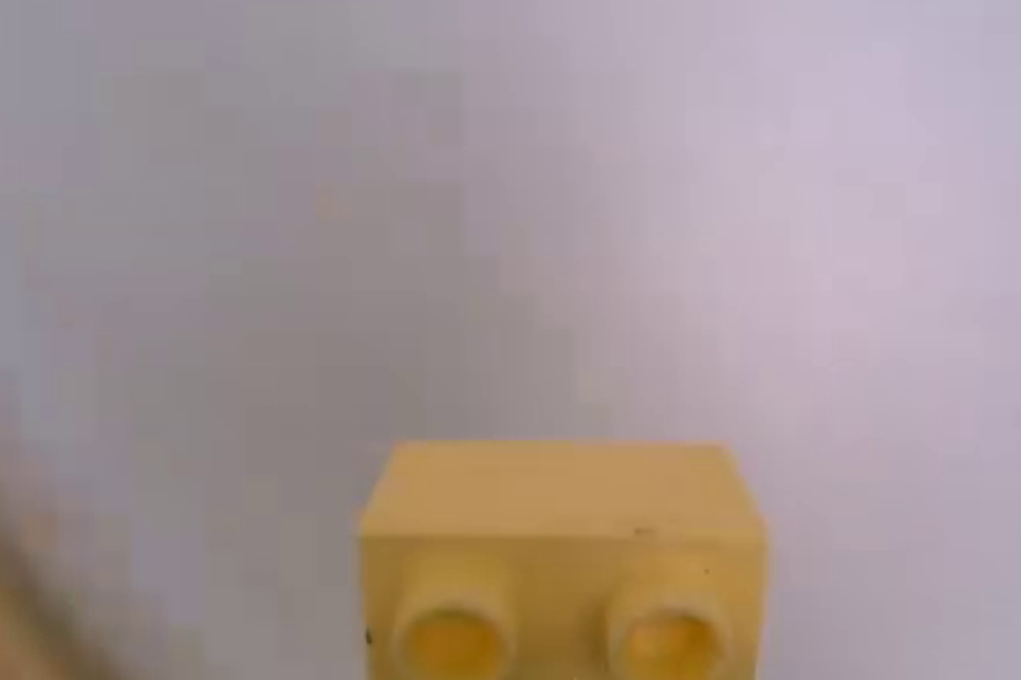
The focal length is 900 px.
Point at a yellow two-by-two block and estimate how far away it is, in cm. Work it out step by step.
Pixel: (565, 588)
Opposite edges: (369, 668), (754, 668)
Apparent size = 754 - 369 = 385 px
Actual size ≈ 3.1 cm
Distance from the camera = focal length × actual size / apparent size = 900 × 3.1 / 385 = 7.2 cm
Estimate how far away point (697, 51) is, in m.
0.146
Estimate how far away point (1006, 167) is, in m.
0.150
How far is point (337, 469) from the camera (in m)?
0.162
